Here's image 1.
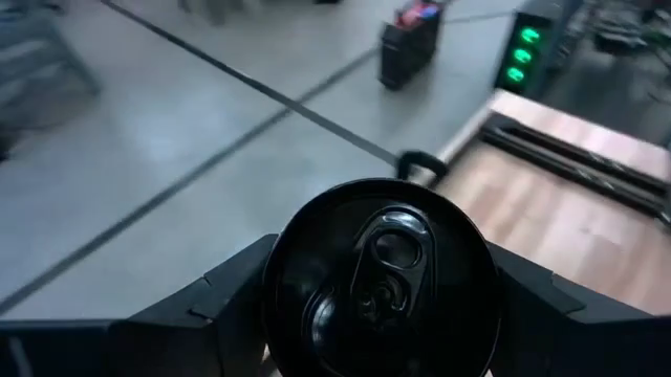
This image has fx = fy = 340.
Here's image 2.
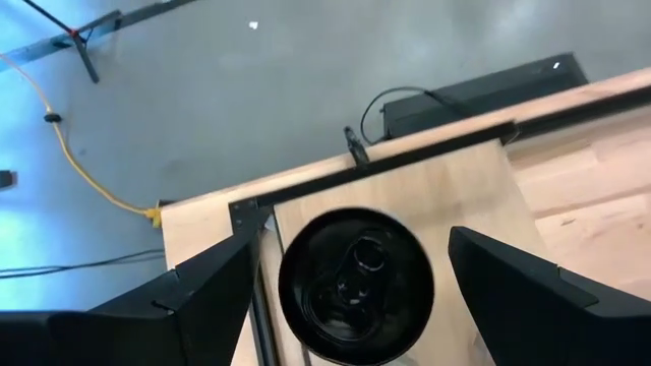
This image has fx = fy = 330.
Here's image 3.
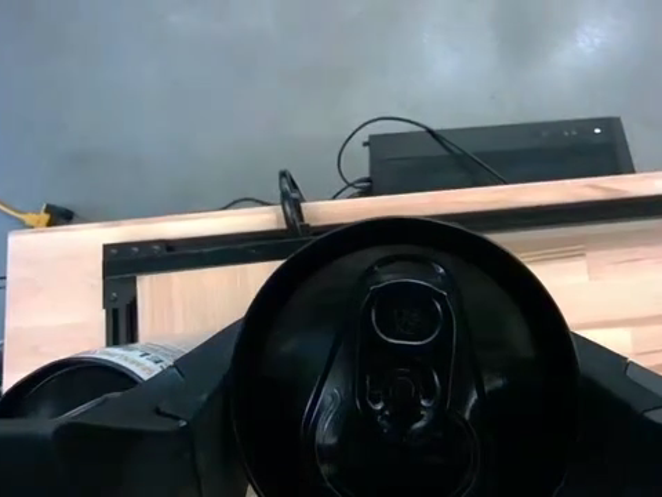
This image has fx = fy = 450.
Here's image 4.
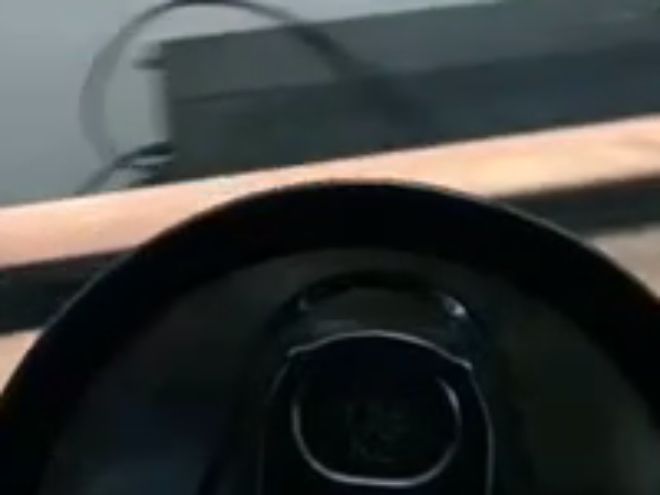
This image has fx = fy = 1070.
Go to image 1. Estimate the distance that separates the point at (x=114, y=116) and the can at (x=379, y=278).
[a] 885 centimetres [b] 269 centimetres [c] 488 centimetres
[b]

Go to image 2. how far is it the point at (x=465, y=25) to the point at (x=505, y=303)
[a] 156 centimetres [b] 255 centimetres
[a]

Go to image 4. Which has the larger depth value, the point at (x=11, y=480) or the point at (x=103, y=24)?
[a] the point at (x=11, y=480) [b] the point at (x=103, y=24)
[b]

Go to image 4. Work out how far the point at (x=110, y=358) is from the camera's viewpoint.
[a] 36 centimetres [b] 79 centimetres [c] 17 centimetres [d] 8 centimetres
[d]

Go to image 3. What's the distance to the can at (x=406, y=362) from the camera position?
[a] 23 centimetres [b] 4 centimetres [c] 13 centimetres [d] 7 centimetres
[d]

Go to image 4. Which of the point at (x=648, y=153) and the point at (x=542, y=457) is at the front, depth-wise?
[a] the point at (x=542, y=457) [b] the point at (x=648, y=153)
[a]

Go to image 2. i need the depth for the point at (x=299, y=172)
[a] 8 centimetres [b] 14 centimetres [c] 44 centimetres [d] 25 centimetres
[c]

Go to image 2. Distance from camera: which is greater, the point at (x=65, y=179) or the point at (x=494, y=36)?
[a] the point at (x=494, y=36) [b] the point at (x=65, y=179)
[b]

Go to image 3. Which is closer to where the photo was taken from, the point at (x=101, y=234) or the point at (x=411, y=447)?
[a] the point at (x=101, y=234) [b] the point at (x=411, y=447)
[b]

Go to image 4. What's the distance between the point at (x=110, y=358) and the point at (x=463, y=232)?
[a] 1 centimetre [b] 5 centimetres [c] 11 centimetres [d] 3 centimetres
[d]

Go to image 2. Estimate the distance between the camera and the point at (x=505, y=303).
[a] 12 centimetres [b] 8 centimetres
[b]

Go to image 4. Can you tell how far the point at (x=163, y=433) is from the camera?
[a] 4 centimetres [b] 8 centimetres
[b]

